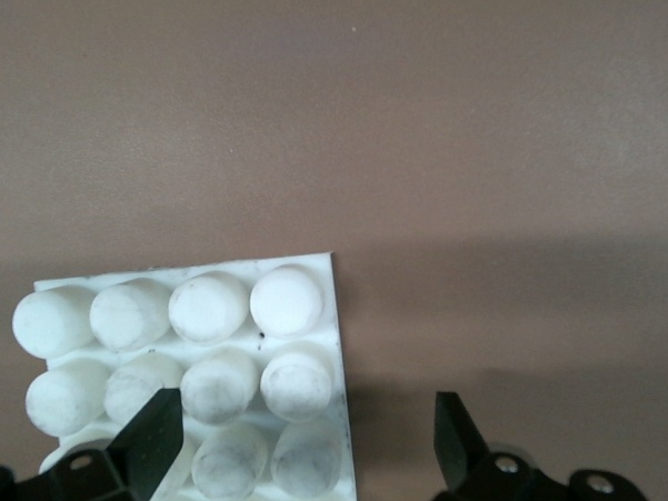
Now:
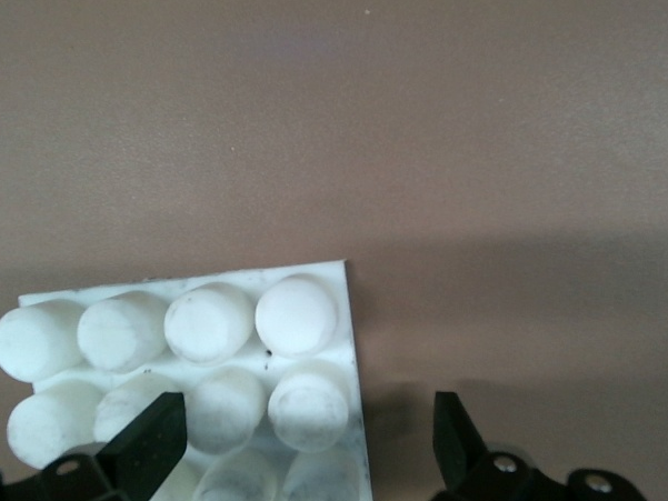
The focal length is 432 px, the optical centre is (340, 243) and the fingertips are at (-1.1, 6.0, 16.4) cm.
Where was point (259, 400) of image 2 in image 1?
[253, 377]
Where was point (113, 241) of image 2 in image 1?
[121, 233]
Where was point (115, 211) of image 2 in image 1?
[122, 206]
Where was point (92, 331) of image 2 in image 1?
[103, 313]
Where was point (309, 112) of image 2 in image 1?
[300, 119]
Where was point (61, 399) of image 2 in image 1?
[74, 374]
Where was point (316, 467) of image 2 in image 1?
[302, 435]
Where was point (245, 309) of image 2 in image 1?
[240, 295]
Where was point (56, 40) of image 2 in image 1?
[69, 48]
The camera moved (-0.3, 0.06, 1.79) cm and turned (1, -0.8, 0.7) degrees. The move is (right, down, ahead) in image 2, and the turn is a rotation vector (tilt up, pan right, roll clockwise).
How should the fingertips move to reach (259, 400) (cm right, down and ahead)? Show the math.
Same point in image 1: (253, 377)
Lens distortion: small
Corrected for the turn = (253, 377) rotated by (-1, 0.8, -0.7) degrees = (260, 386)
Parallax in y = 386 - 400 = -14 px
Pixels from centre = 386 - 243 = 143 px
Depth = (focal length * move down - pixels from centre * move ahead) / parallax = (432 * 0.06 - 143 * 1.79) / (-14) = (25.92 - 255.97) / (-14) = -230.05 / (-14) = 16.4 cm
Right of the camera = (x - centre x) * depth / focal length = (259 - 340) * 16.4 / 432 = -3.1 cm
Down from the camera = (y - centre y) * depth / focal length = (400 - 243) * 16.4 / 432 = 6.0 cm
From the fingertips = (right, down, depth) - fingertips = (-3.1, 6.0, 16.4) - (-1.1, 6.0, 16.4) = (-2.0, 0.0, 0.0) cm
Between the fingers? maybe
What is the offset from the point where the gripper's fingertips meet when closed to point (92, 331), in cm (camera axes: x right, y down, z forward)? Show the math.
Same point in image 1: (103, 313)
Lens distortion: small
Corrected for the turn = (103, 313) rotated by (-1, 0.8, -0.7) degrees = (111, 323)
Parallax in x = 111 - 92 = 19 px
Pixels from centre = 111 - 340 = -229 px
Depth = (focal length * move right - pixels from centre * move ahead) / parallax = (432 * (-0.3) - (-229) * 1.79) / 19 = (-129.6 - (-409.91)) / 19 = 280.31 / 19 = 14.8 cm
Right of the camera = (x - centre x) * depth / focal length = (92 - 340) * 14.8 / 432 = -8.5 cm
Down from the camera = (y - centre y) * depth / focal length = (331 - 243) * 14.8 / 432 = 3.0 cm
From the fingertips = (right, down, depth) - fingertips = (-8.5, 3.0, 14.8) - (-1.1, 6.0, 16.4) = (-7.4, -3.0, -1.6) cm
Between the fingers? no
